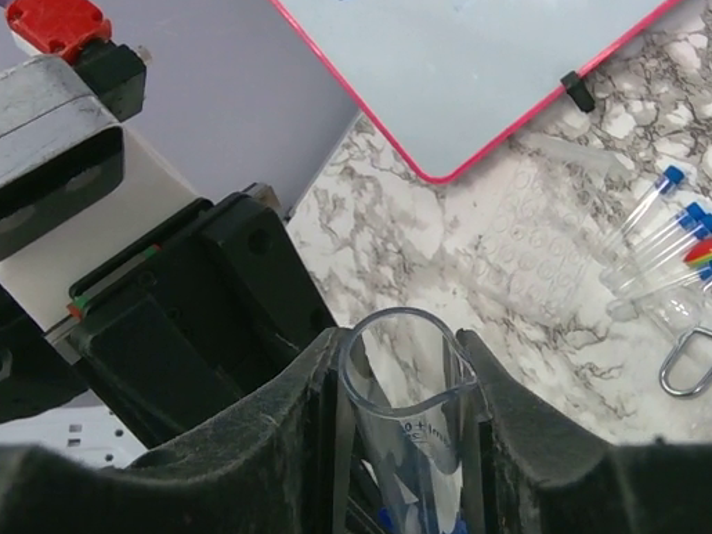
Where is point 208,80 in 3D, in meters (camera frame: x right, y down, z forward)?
(-0.152, -0.194, 0.646)

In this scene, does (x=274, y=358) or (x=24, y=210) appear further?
(x=274, y=358)

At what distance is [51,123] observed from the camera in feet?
0.47

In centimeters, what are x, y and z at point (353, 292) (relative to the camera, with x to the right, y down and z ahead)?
(-0.1, 2.6, 60.9)

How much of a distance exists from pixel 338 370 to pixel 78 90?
88mm

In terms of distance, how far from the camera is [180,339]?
176 millimetres

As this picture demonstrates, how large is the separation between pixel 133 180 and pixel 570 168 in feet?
1.22

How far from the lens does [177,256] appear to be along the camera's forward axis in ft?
0.59

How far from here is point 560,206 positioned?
0.46 meters

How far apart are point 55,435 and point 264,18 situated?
1.421 feet

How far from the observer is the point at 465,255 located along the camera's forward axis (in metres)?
0.52

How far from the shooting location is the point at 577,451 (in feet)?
0.23

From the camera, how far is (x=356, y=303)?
0.60 m

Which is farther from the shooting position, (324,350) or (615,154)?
(615,154)

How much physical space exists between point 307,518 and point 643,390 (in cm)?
34.2

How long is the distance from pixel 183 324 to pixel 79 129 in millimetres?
62

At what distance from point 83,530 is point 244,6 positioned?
2.109 feet

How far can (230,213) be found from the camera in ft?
0.62

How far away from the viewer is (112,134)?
0.15 metres

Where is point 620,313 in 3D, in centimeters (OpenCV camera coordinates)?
(18.6, 3.3, 40.5)

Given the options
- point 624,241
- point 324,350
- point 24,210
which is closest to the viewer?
point 324,350

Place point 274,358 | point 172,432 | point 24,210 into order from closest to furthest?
point 24,210 → point 172,432 → point 274,358

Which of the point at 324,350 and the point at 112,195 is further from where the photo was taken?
the point at 112,195
